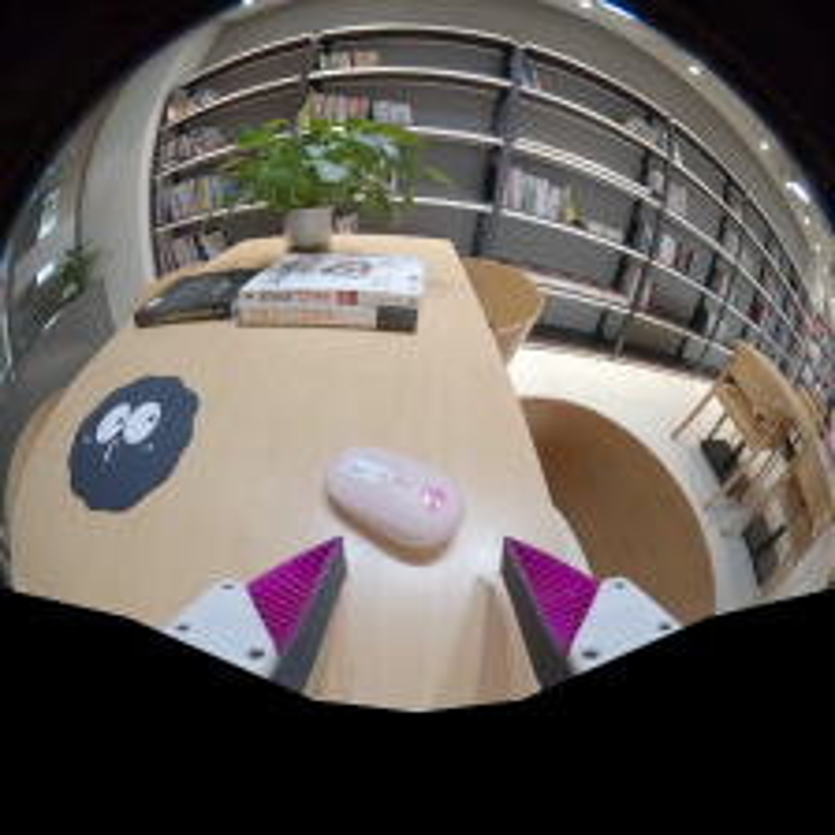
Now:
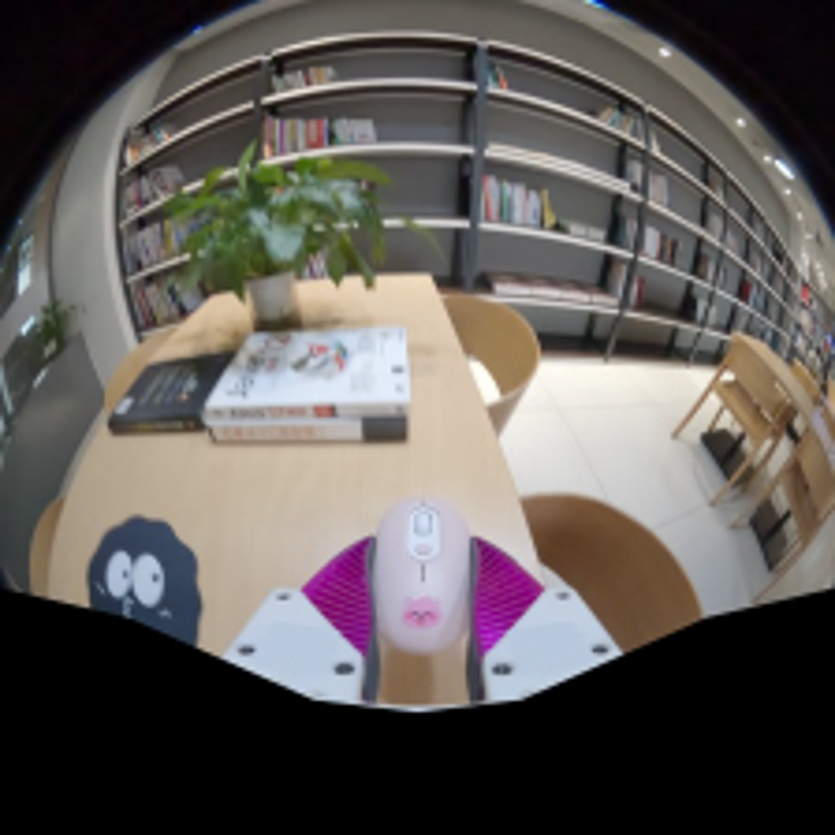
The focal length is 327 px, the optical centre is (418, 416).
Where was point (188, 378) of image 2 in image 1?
[221, 282]
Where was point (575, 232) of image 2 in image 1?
[593, 230]
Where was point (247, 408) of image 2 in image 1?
[277, 292]
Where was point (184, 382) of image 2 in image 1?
[217, 284]
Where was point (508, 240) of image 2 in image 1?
[528, 229]
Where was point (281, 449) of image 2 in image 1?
[300, 330]
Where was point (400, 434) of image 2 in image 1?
[409, 326]
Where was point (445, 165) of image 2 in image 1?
[474, 154]
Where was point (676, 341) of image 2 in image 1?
[684, 351]
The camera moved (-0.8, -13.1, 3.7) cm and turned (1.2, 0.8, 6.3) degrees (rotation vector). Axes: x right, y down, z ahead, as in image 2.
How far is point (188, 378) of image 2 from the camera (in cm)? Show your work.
Match in image 1: (221, 282)
Lens distortion: too large to triangulate
Depth by eye ~ 44.5 cm
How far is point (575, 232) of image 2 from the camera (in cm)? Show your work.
Match in image 1: (593, 230)
Lens distortion: too large to triangulate
Depth by eye ~ 156.7 cm
